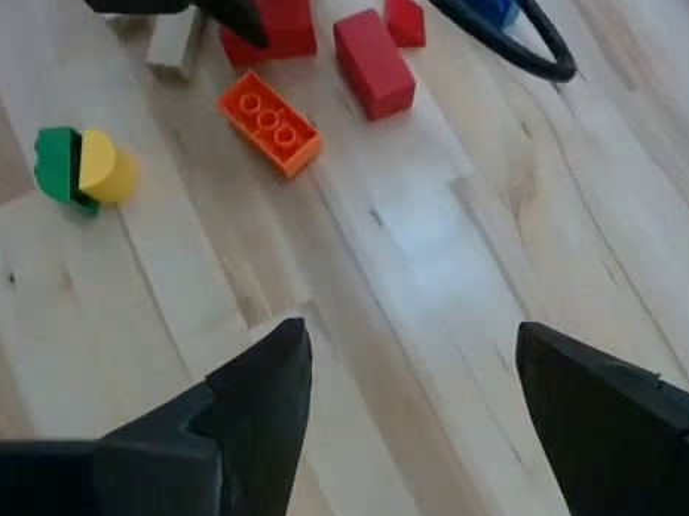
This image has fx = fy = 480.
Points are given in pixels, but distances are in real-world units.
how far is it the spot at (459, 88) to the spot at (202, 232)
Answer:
~198 mm
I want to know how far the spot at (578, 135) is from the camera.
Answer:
~318 mm
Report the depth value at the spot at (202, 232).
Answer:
~317 mm
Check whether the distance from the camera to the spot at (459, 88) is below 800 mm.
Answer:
yes
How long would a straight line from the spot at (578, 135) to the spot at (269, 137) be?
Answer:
~206 mm
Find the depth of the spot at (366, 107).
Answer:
~323 mm
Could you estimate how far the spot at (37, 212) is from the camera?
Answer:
~326 mm
